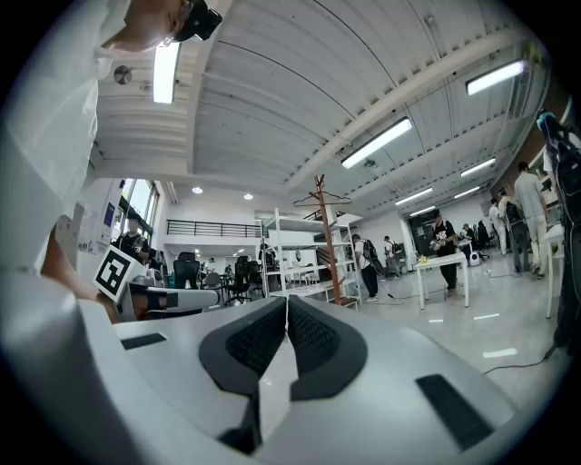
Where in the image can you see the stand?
(328,245)

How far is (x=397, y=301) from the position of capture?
2.260m

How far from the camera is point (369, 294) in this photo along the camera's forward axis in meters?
2.978

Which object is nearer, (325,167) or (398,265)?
(325,167)

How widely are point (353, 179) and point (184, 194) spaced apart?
818.2 centimetres

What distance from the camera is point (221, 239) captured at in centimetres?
743.7

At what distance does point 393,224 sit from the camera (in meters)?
4.728

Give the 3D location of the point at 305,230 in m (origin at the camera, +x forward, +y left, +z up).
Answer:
(3.103, -0.348, 0.015)

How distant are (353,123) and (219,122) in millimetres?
1851

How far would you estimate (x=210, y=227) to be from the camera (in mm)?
7266

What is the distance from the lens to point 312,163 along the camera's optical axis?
7.529 feet

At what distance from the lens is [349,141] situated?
1732 mm

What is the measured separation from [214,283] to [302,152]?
11.234 feet

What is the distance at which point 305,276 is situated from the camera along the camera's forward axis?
5.238 meters

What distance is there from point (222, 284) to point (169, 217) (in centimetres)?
608.6

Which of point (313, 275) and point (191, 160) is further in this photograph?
point (313, 275)

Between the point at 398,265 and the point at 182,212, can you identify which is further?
the point at 182,212

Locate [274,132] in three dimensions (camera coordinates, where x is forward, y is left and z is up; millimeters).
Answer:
(1738, 227, 1439)
